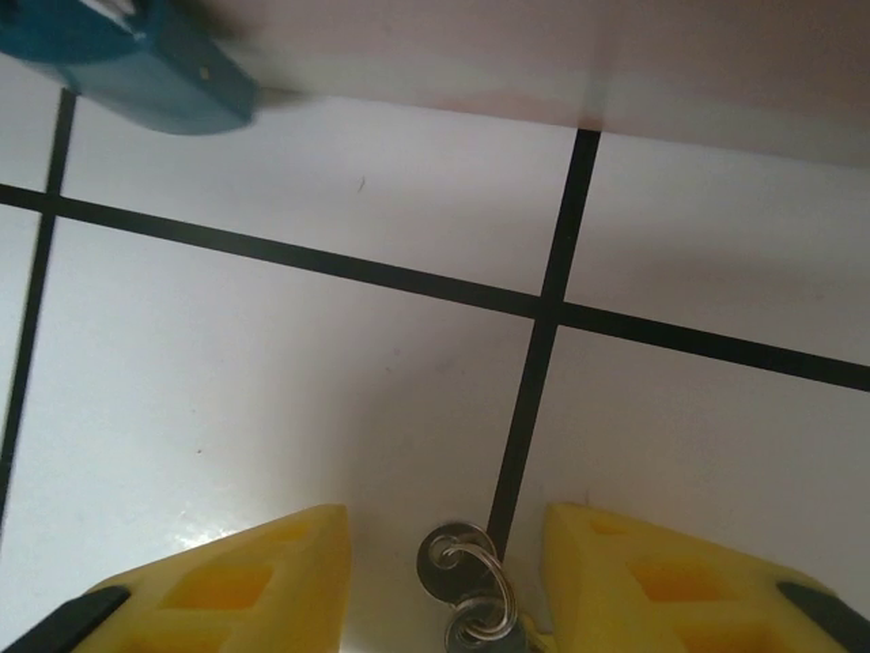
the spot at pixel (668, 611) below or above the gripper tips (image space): Below.
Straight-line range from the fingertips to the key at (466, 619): 1.7 cm.
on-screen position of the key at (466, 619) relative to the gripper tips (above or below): Below.
